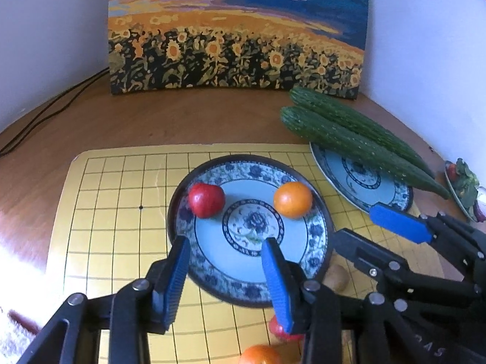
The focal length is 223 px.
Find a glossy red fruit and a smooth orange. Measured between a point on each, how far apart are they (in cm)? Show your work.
Glossy red fruit: at (207, 199), depth ≈ 17.6 cm
Smooth orange: at (292, 199), depth ≈ 18.4 cm
Difference across the image ≈ 7.2 cm
Depth difference = 18.4 − 17.6 = 0.8 cm
Total distance = √(difference across the image² + depth difference²) = √(7.2² + 0.8²) = 7.2 cm
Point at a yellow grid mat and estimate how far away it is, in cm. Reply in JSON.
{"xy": [106, 192], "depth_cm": 20.1}
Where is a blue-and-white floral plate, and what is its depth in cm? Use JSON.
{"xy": [197, 264], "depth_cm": 16.4}
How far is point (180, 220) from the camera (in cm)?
18.4
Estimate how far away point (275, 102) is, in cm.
34.2
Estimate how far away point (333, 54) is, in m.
0.343
